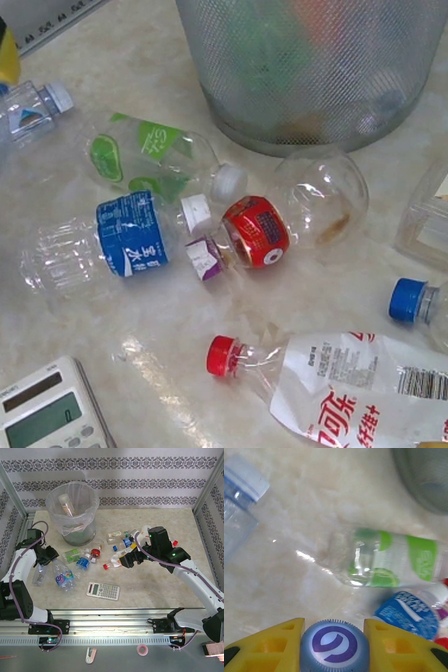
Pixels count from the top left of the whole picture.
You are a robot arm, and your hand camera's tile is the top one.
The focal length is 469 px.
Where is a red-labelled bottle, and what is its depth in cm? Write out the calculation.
Position in the image: (258, 230)
Edges: (192, 259), (360, 175)
Span in the image = √((360 - 192)² + (259 - 175)²) = 188 px
Physical span ≈ 14.2 cm
Distance from the camera = focal length × physical span / span in the image = 469 × 14.2 / 188 = 35.4 cm
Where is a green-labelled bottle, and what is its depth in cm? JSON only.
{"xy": [150, 150], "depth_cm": 39.9}
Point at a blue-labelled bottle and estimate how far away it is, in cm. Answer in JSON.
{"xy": [119, 235], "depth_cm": 36.1}
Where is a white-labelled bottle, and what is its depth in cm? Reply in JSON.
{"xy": [370, 398], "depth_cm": 29.7}
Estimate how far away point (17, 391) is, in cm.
36.8
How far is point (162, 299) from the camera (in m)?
0.393
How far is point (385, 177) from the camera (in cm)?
40.1
